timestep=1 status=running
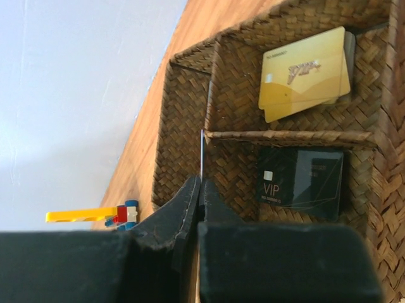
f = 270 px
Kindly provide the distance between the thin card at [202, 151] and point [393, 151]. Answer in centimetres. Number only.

15.2

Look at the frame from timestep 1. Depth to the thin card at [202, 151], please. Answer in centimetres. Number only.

24.5

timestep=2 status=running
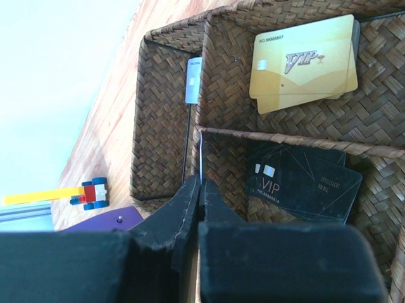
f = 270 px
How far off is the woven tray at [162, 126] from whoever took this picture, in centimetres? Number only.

32.7

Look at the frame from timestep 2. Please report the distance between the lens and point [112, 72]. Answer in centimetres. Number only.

53.7

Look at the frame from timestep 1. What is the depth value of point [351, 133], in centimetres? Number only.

13.4

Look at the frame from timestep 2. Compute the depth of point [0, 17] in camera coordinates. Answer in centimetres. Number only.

40.5

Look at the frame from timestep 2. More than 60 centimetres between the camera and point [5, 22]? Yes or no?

no

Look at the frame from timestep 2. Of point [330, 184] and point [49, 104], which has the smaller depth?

point [330, 184]

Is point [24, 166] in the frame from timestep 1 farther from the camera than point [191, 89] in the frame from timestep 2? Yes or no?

yes

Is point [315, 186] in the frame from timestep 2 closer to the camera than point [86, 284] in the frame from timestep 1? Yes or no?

no

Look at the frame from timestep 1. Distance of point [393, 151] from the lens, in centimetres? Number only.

12.0

